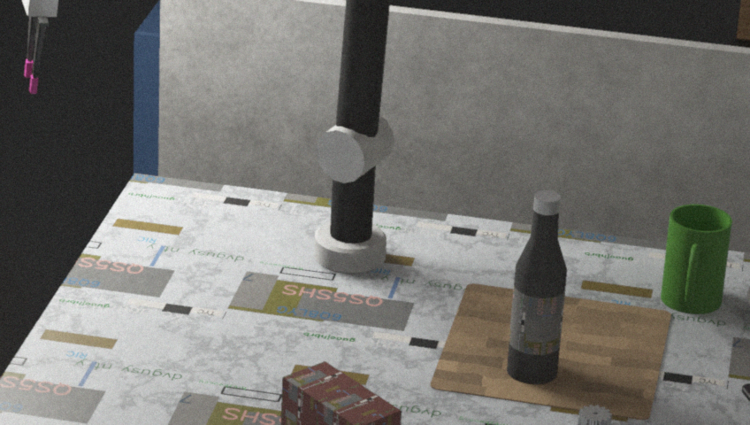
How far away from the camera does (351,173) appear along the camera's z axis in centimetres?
306.4

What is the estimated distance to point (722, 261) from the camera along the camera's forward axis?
305.7cm

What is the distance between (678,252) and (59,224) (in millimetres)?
1817

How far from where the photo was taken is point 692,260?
3.012 meters

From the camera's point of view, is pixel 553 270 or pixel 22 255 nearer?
pixel 553 270

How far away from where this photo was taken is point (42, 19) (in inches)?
127.51

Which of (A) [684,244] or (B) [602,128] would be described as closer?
(A) [684,244]

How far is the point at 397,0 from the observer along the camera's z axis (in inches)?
223.40

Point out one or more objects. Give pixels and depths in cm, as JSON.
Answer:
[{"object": "mug", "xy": [696, 258], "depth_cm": 301.3}]

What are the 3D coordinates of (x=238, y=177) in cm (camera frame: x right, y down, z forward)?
(-19.4, -4.9, 351.5)

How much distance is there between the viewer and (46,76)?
5.194 m

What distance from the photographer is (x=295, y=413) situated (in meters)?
2.751

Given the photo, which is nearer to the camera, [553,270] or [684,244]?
[553,270]

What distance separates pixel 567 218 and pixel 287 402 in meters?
0.804

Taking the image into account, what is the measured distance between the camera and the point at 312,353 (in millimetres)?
2943

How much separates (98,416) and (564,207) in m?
0.896

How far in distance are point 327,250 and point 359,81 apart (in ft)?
0.761

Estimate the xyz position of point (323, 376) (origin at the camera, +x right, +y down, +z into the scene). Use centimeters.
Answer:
(-5.8, 18.2, 275.7)
